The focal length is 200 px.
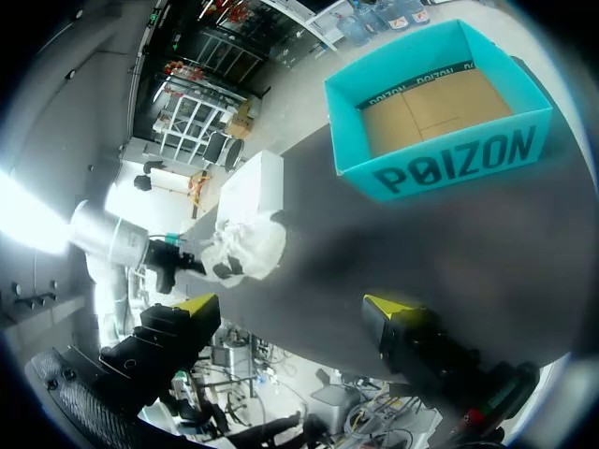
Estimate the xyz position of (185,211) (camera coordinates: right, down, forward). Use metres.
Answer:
(-2.727, -0.384, 4.481)

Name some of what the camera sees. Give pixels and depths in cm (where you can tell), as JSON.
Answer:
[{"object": "teal box", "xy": [449, 159], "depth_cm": 21.3}, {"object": "shoe", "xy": [248, 247], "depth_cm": 34.3}, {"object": "shoebox", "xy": [255, 187]}]

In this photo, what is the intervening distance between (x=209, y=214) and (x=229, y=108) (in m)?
2.49

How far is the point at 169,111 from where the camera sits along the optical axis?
3149 mm

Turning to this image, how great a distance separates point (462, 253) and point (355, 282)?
0.796ft

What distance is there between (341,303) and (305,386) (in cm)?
148.1

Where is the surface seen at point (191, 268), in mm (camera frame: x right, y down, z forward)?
(-243, 99, 419)

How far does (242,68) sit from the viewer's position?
374.6 cm

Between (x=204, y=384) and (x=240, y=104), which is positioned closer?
(x=204, y=384)

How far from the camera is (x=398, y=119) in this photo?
37.5 centimetres

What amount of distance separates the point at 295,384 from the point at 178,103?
422.6 cm

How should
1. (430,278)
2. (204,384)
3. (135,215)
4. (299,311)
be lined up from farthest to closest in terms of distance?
(135,215), (204,384), (299,311), (430,278)

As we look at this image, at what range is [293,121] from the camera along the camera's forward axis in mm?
2183

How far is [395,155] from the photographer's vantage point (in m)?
0.23

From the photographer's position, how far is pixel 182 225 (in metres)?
4.35

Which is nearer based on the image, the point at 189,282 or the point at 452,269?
the point at 452,269

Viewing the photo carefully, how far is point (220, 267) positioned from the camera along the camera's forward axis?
371mm

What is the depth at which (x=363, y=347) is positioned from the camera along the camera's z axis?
358mm
